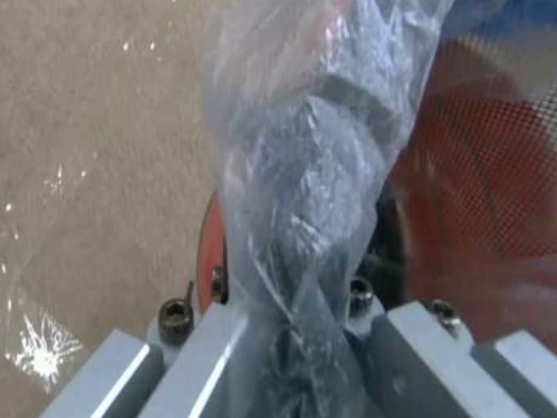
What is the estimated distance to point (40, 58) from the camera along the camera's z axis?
1.356ft

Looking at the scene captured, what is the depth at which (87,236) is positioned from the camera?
391 mm

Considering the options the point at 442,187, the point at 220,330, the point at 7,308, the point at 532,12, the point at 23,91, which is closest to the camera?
the point at 220,330

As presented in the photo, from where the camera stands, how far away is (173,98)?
0.472 metres

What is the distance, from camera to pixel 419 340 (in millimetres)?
85

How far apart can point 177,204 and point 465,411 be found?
15.78 inches

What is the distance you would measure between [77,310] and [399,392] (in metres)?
0.362

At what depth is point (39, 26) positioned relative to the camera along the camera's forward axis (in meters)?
0.422

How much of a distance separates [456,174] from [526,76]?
58mm

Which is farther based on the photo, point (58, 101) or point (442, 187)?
point (58, 101)

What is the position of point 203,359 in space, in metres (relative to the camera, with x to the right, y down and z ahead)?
(-0.015, 0.023, 0.081)

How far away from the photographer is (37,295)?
35.9 cm

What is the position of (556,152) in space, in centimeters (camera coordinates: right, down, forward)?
(12.6, -1.9, 19.3)

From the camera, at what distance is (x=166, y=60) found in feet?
1.582

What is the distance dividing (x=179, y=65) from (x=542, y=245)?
40.8 centimetres

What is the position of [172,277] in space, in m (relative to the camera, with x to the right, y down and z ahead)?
(-0.115, 0.055, 0.421)

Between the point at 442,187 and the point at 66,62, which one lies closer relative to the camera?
the point at 442,187

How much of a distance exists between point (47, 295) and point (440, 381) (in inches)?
15.11

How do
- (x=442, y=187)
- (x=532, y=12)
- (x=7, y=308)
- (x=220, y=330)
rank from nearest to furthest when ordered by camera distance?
(x=220, y=330)
(x=532, y=12)
(x=442, y=187)
(x=7, y=308)

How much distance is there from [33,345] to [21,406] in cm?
4.0

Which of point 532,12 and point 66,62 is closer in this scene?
point 532,12

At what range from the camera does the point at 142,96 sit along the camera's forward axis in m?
0.454

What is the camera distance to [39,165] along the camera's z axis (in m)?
0.385
